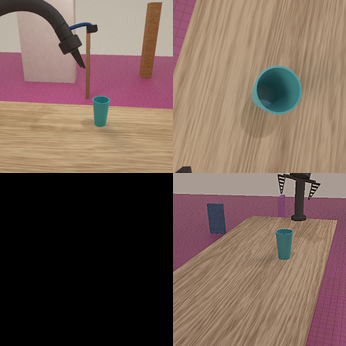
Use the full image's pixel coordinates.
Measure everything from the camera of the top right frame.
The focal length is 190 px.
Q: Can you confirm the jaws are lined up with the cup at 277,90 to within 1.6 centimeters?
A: No
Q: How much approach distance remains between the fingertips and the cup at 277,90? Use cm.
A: 22.7 centimeters
